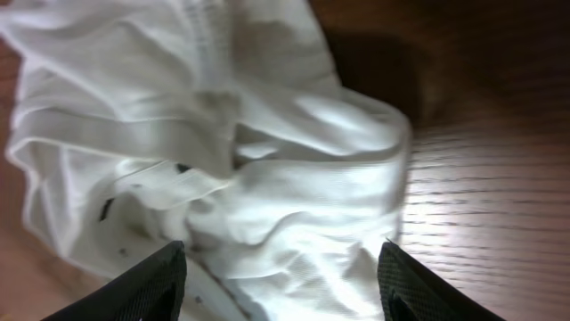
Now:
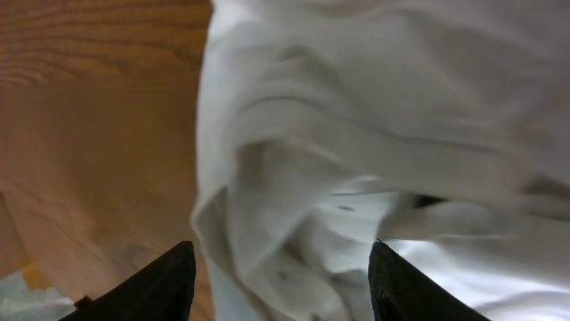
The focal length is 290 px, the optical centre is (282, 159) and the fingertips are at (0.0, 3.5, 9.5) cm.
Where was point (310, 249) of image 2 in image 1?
[149, 223]
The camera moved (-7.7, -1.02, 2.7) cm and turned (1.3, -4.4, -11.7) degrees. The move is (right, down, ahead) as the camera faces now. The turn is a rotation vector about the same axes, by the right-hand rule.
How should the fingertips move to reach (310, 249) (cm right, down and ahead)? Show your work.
Same point in image 1: (149, 223)
Lens distortion: small
Corrected for the turn = (149, 223) rotated by (-1.3, 4.4, 11.7) degrees = (164, 202)
Shift in x = 164 - 310 = -146 px
Pixels from centre = 164 - 282 = -118 px
Depth = (focal length * move right - pixels from centre * move ahead) / shift = (290 * (-7.7) - (-118) * 2.7) / (-146) = (-2233 - (-318.6)) / (-146) = -1914.4 / (-146) = 13.1 cm
Right of the camera = (x - centre x) * depth / focal length = (310 - 282) * 13.1 / 290 = 1.3 cm
Down from the camera = (y - centre y) * depth / focal length = (249 - 159) * 13.1 / 290 = 4.1 cm
From the fingertips = (right, down, depth) - fingertips = (1.3, 4.1, 13.1) - (0.0, 3.5, 9.5) = (1.3, 0.6, 3.6) cm
Between the fingers? no
